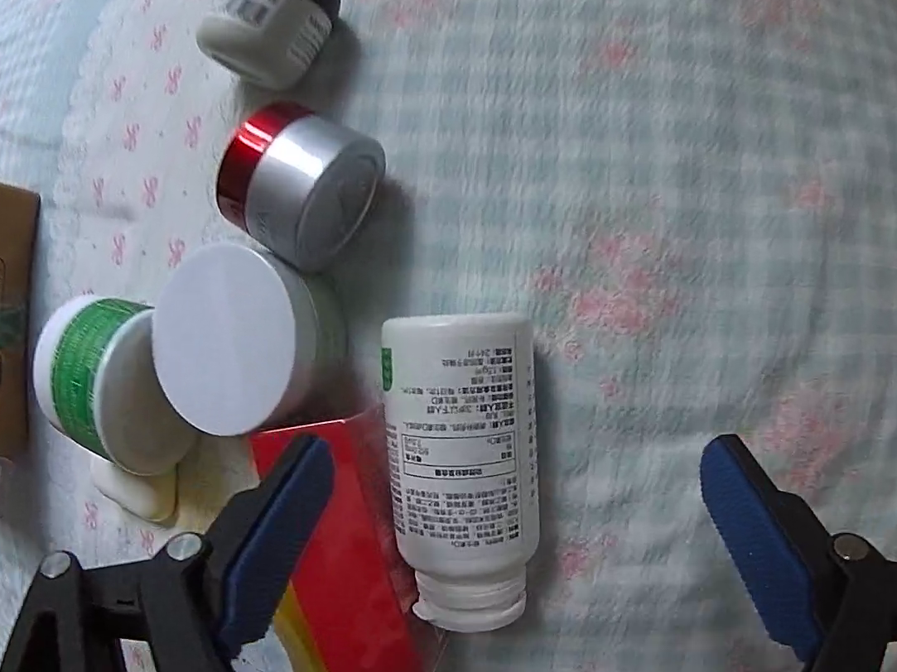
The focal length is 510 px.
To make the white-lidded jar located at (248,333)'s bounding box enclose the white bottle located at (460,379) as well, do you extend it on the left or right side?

right

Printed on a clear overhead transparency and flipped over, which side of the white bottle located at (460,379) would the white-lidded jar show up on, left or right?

right

